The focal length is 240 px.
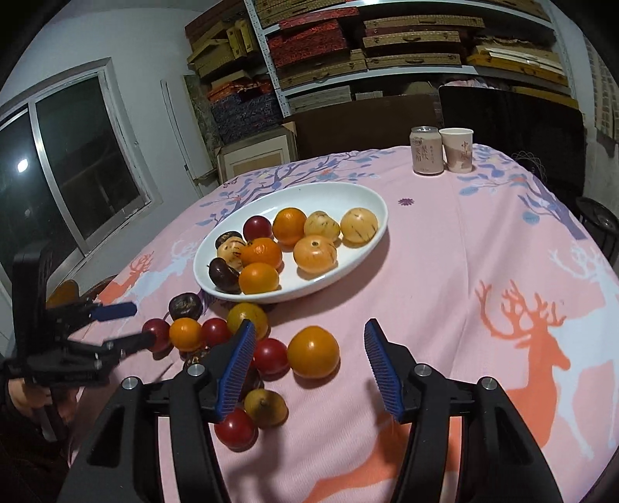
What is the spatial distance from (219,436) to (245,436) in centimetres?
1.8

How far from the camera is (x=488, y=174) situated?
33.5 centimetres

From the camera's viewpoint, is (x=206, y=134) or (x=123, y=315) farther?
(x=206, y=134)

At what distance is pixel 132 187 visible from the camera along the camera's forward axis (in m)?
1.141

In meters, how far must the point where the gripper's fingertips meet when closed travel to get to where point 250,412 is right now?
0.073

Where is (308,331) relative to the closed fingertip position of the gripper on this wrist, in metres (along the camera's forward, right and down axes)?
(0.033, -0.003, 0.011)

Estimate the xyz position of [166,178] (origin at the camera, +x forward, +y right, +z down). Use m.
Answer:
(1.275, -0.940, -0.557)

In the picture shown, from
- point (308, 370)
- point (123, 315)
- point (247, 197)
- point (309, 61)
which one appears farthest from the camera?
point (309, 61)

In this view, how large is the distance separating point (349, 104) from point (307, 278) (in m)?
1.272

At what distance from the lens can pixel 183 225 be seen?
513 mm

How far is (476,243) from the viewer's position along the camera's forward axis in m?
0.217

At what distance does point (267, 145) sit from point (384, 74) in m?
0.839

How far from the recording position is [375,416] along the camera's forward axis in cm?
12.2

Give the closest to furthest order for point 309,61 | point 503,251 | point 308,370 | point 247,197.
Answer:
point 308,370, point 503,251, point 247,197, point 309,61

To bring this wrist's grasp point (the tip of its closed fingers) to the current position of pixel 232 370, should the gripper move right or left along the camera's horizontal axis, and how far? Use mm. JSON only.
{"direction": "left", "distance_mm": 30}

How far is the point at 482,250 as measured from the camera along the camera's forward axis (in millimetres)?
202

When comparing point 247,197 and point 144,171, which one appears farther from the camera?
point 144,171

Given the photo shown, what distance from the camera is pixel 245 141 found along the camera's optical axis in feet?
4.643

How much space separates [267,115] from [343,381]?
1.655 m

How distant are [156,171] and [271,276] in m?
1.483

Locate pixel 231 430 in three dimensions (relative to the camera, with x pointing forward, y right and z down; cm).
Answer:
(12.1, -5.2, 10.9)

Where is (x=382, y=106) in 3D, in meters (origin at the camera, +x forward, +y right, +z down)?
(1.051, 0.385, -0.852)

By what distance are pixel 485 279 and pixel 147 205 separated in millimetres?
1614

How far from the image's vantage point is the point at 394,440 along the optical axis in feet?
0.349

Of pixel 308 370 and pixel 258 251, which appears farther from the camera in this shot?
pixel 258 251

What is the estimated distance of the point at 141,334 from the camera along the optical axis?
170 millimetres

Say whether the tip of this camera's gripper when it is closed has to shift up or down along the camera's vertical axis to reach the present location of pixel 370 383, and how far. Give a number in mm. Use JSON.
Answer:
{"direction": "down", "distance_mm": 46}
